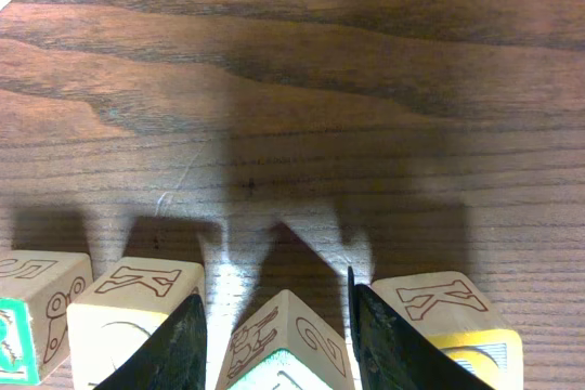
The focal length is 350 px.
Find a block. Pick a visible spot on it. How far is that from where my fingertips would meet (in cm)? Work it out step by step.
Where the fingertips would meet: at (268, 322), depth ~ 9.5 cm
Block: at (286, 353), depth ~ 8.6 cm
Forward = object depth - fingertip depth = 8.6 - 9.5 = -0.9 cm
Right of the fingertips ~ 0.4 cm
Down from the fingertips ~ 0.5 cm
Distance = sqrt(forward**2 + right**2 + down**2) = sqrt((-0.9)**2 + 0.4**2 + 0.5**2) = 1.1 cm
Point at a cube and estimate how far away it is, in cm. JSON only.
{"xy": [122, 308], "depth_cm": 9.0}
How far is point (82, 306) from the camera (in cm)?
9.1
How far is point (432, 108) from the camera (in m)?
0.101
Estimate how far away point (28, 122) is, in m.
0.112
